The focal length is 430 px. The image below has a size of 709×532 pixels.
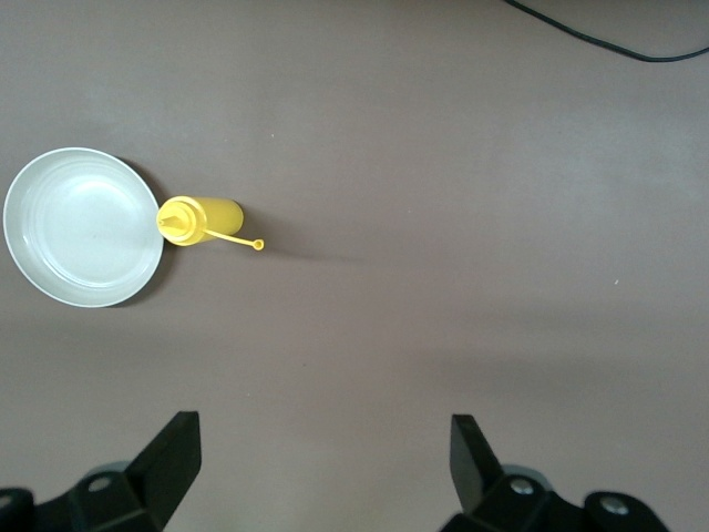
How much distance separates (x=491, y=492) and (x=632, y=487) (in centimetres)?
66.9

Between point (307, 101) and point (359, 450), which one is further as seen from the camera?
point (359, 450)

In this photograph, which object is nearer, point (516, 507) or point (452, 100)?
point (516, 507)

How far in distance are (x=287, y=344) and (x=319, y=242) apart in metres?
0.144

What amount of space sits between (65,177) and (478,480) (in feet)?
1.976

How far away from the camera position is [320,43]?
0.515 metres

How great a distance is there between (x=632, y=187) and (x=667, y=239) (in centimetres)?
8.5

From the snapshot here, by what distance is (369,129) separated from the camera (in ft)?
1.739

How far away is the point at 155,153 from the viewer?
537mm

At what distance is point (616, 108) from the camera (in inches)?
20.68

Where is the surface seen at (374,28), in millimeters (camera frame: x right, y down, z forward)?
(21, -288, 512)

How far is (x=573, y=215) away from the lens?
0.547 m

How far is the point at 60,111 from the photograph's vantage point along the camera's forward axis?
53.0 cm

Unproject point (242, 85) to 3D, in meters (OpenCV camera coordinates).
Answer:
(-0.141, -0.223, 0.523)

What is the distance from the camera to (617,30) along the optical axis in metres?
0.511

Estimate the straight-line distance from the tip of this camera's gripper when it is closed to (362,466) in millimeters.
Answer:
492

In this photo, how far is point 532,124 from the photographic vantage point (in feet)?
1.736

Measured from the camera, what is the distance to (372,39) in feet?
1.687

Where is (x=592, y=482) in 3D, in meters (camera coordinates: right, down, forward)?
(0.334, 0.306, 0.605)

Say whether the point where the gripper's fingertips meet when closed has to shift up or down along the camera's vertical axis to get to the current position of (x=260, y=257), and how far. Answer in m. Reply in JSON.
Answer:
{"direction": "up", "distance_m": 0.073}

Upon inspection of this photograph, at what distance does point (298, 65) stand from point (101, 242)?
336 millimetres

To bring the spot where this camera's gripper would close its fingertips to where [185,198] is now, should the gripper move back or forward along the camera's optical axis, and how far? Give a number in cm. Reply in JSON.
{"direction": "forward", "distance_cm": 24.5}

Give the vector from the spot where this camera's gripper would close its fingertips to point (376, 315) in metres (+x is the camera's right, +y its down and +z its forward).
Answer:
(0.036, 0.003, 0.404)

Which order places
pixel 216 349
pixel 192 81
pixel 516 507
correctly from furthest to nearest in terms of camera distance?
pixel 216 349
pixel 192 81
pixel 516 507

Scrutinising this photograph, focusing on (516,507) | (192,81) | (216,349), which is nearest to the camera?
(516,507)

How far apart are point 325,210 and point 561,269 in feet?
1.039

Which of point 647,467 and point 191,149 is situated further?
point 647,467
